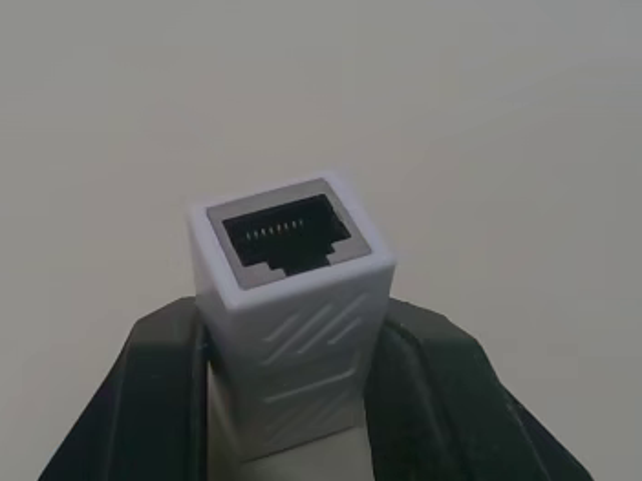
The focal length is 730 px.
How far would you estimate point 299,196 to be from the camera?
0.284ft

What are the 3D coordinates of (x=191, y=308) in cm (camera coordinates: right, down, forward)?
(-1.6, 0.8, 8.9)

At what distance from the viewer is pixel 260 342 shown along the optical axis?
8.2 cm

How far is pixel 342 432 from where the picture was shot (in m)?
0.103

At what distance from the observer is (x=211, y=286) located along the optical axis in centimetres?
8.0

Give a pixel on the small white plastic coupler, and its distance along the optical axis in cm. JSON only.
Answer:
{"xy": [291, 309], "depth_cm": 8.0}

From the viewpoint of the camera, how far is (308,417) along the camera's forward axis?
9.7 cm

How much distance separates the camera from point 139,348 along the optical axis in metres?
0.076

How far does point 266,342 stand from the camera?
83mm

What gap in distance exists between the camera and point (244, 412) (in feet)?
0.299

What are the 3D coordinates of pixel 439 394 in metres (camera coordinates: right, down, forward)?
(0.011, 0.015, 0.072)
